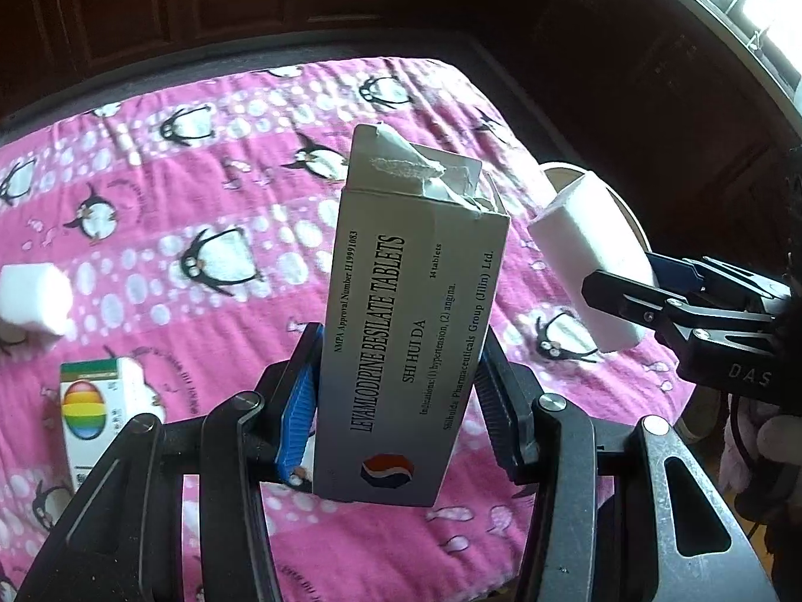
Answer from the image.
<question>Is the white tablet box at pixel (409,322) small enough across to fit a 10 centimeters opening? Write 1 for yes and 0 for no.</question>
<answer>1</answer>
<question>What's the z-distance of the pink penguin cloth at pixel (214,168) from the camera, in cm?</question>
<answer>25 centimeters</answer>
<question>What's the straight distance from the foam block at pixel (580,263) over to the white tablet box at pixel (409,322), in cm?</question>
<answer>11 centimeters</answer>
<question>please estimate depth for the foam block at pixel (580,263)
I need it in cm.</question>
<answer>16 centimeters</answer>
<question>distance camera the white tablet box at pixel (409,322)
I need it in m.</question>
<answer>0.10 meters</answer>
